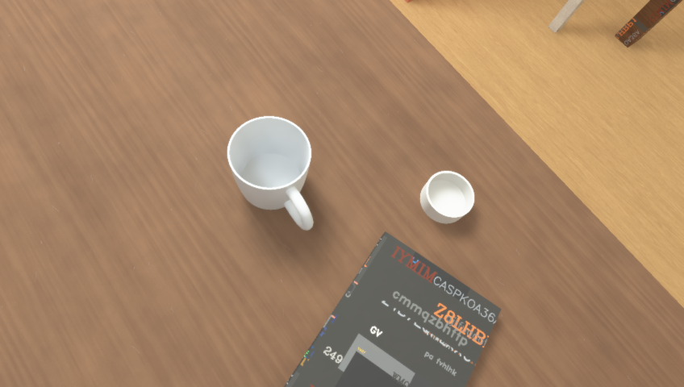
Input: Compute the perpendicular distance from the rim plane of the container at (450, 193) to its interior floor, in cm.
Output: 1.8
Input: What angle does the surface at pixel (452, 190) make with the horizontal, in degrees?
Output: 0
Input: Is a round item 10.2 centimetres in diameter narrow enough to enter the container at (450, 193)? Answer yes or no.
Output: no
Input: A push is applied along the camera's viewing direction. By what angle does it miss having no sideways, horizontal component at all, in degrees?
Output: 24
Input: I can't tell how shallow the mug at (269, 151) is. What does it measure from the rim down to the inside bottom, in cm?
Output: 6.0
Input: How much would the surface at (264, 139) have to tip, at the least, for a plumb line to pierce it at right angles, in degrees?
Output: 85
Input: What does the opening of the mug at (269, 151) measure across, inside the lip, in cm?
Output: 6.9
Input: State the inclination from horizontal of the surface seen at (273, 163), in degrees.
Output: 0
